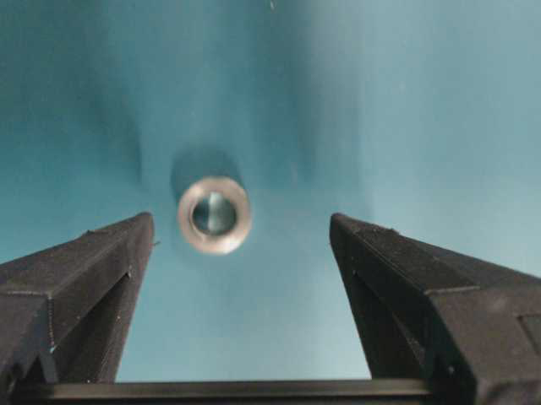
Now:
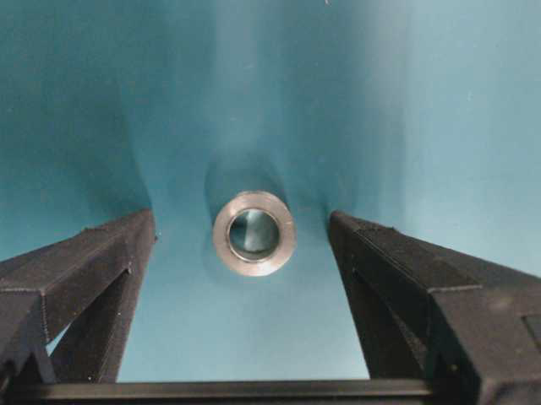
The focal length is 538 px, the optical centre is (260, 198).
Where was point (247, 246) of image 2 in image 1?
[209, 227]
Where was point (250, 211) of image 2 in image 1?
[211, 194]
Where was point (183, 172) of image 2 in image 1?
[150, 162]
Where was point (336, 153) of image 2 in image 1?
[288, 142]
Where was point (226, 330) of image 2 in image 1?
[193, 305]
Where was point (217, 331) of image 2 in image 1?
[184, 305]
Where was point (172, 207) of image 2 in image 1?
[141, 193]
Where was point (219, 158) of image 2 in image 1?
[182, 148]
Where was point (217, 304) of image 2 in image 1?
[184, 281]
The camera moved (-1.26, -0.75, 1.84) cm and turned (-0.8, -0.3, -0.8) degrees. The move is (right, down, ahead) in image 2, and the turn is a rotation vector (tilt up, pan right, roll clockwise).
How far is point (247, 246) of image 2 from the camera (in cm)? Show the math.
In image 1: (209, 227)
Lens distortion: small
Without the rotation = (209, 227) rotated by (0.8, 0.3, 0.8) degrees = (212, 219)
Shift in x = 212 - 247 = -35 px
Pixels from centre = 212 - 260 = -48 px
Depth = (focal length * move right - pixels from centre * move ahead) / shift = (538 * (-1.26) - (-48) * 1.84) / (-35) = (-677.88 - (-88.32)) / (-35) = -589.56 / (-35) = 16.8 cm
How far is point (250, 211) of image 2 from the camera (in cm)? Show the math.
In image 1: (211, 194)
Lens distortion: small
Without the rotation = (211, 194) rotated by (0.8, 0.3, 0.8) degrees = (214, 186)
Shift in x = 214 - 250 = -36 px
Pixels from centre = 214 - 260 = -46 px
Depth = (focal length * move right - pixels from centre * move ahead) / shift = (538 * (-1.26) - (-46) * 1.84) / (-36) = (-677.88 - (-84.64)) / (-36) = -593.24 / (-36) = 16.5 cm
